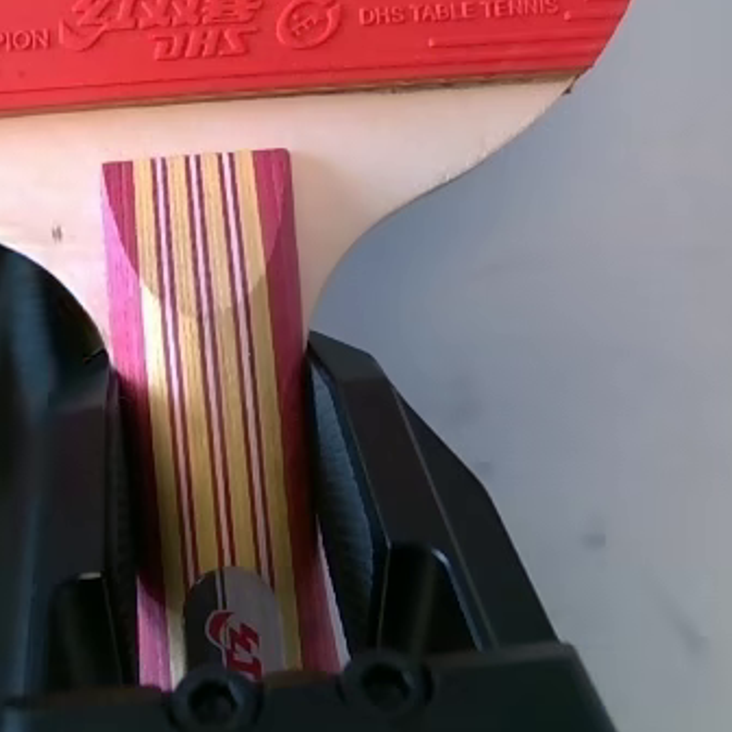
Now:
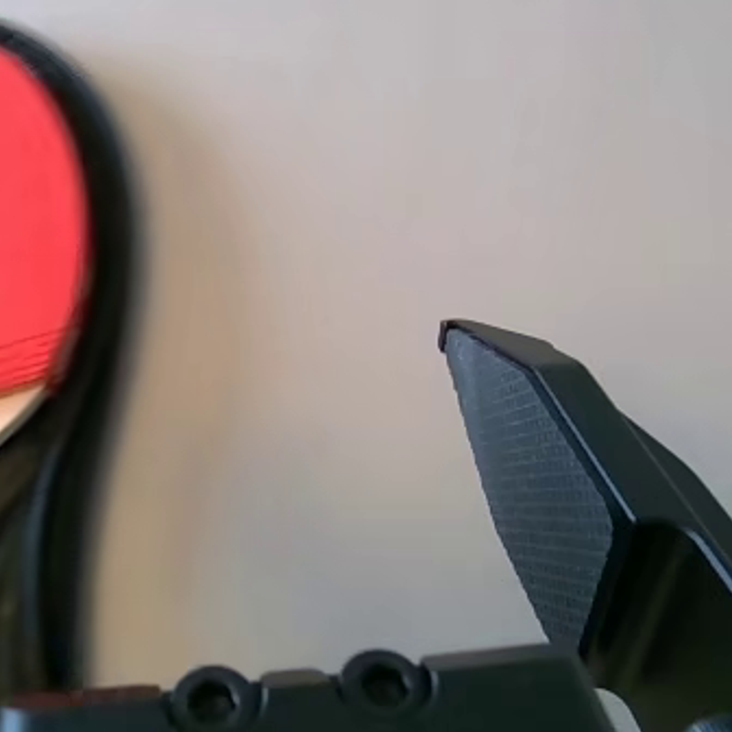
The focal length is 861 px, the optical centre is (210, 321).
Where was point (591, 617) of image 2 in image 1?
on the gripper
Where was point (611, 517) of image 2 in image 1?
on the gripper
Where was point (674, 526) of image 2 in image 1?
on the gripper
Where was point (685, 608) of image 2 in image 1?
on the gripper
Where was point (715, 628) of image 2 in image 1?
on the gripper
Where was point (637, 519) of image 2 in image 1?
on the gripper
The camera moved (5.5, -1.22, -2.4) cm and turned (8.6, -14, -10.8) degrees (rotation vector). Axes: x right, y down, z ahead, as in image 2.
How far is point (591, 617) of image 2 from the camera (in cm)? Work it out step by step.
Match in image 1: it moves with the camera, so can't triangulate
Estimated depth: about 8.8 cm
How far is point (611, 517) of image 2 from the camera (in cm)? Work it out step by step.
Match in image 1: it moves with the camera, so can't triangulate
Estimated depth: about 8.3 cm
